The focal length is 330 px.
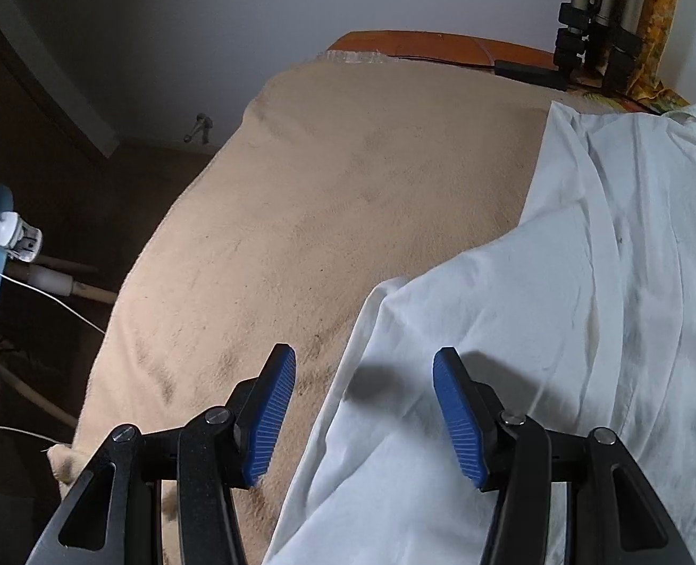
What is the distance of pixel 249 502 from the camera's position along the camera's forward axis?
134 millimetres

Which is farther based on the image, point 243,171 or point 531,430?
point 243,171

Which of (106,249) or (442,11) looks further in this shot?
(106,249)

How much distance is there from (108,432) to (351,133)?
28.0cm

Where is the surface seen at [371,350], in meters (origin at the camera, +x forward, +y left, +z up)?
(0.158, -0.011, -0.033)

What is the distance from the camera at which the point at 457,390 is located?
9.6cm

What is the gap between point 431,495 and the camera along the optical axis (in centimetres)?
11.7

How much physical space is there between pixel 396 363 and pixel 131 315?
189mm

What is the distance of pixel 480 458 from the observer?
0.230ft

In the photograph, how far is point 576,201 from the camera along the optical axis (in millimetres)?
145

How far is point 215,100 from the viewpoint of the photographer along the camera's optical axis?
0.573m

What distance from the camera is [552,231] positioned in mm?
140

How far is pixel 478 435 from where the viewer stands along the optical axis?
75mm

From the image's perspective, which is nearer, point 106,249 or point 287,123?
point 287,123

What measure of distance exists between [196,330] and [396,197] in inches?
5.66

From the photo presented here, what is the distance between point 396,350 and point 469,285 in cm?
4.9

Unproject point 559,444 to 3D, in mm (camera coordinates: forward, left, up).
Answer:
(71, -59, -47)

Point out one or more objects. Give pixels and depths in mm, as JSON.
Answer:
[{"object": "blanket", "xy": [333, 174], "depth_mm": 205}, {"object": "garment", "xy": [598, 280], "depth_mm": 128}, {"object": "tripod", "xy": [593, 36], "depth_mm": 161}]
